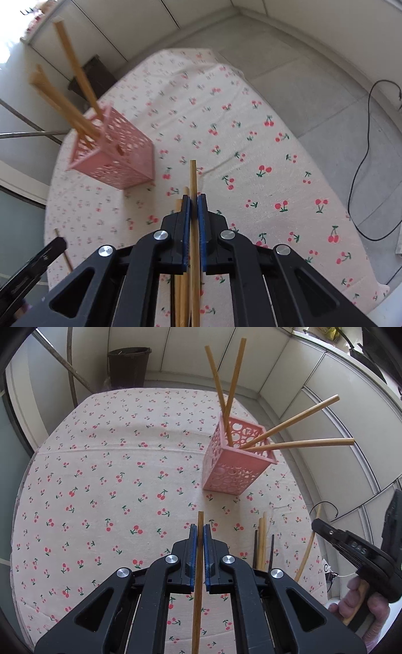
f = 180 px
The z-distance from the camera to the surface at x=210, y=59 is 373 millimeters.
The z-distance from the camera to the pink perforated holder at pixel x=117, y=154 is 185 millimeters.
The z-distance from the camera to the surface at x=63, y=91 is 784 millimeters.
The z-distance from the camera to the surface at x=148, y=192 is 240 millimeters.
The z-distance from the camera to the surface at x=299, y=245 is 141 millimeters.
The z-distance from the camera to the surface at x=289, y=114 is 481 millimeters.
